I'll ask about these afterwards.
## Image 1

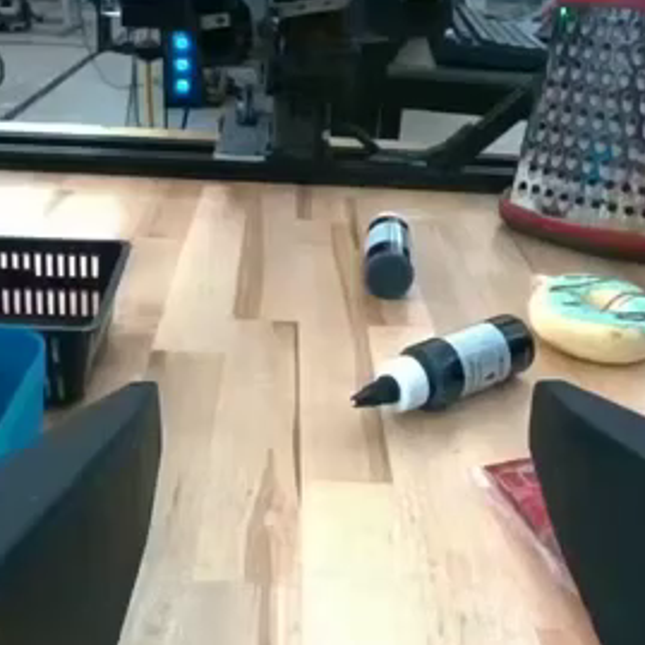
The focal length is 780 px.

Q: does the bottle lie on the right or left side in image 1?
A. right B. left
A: A
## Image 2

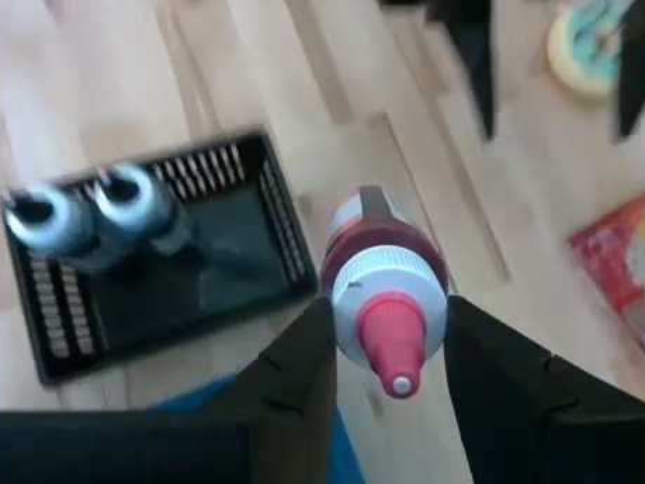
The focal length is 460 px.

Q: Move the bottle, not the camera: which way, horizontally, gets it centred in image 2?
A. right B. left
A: A
